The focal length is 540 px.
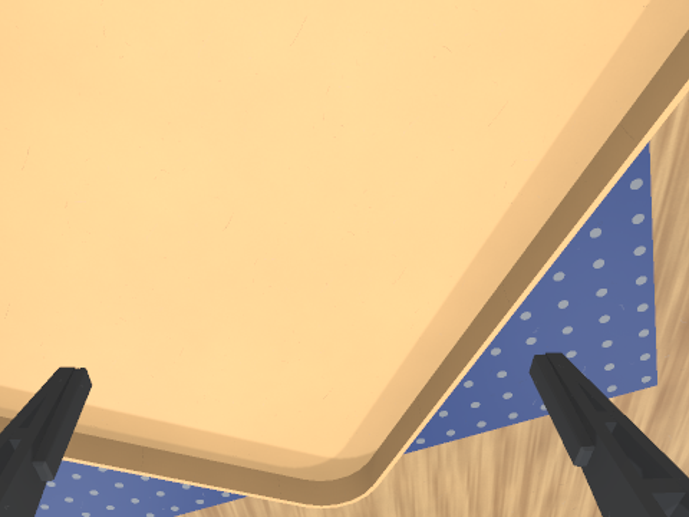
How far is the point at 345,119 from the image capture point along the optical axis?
0.551ft

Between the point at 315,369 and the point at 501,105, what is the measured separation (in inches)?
4.98

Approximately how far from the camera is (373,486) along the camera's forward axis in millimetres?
256

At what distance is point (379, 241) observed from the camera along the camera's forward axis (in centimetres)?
19.5

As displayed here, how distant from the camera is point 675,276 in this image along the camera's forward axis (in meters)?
0.223

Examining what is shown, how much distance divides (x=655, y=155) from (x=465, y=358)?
97 millimetres

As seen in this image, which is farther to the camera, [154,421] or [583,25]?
[154,421]

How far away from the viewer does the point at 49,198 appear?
0.563ft

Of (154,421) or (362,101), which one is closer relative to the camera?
(362,101)

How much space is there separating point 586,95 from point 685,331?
5.00 inches

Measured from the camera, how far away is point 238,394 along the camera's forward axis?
0.232 metres

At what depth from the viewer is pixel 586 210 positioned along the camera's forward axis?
0.181 metres

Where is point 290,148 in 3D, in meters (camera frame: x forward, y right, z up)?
(0.171, -0.017, 0.035)

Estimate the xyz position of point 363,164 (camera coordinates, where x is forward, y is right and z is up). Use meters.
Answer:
(0.177, 0.006, 0.031)

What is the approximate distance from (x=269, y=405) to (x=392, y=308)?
0.074m

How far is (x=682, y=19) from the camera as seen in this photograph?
0.163 meters
